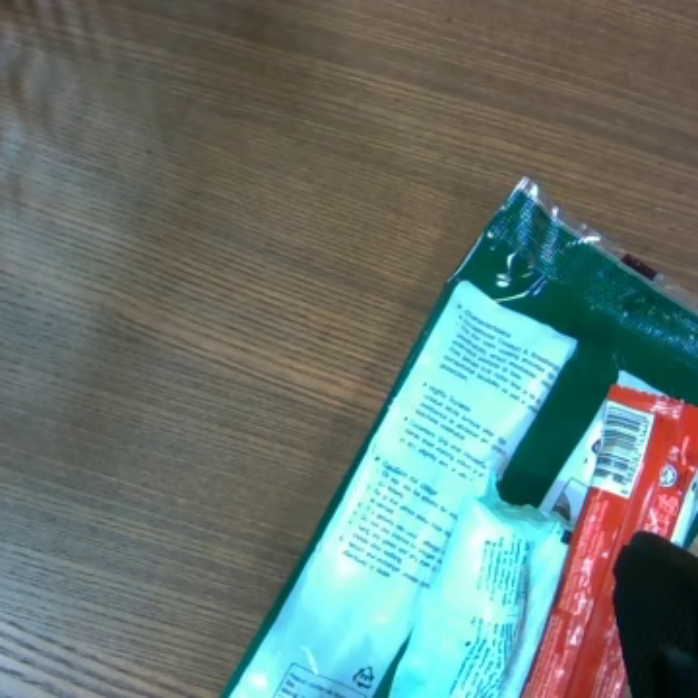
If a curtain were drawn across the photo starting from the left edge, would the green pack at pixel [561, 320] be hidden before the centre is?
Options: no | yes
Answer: no
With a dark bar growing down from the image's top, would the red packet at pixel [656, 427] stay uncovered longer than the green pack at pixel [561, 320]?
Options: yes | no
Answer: yes
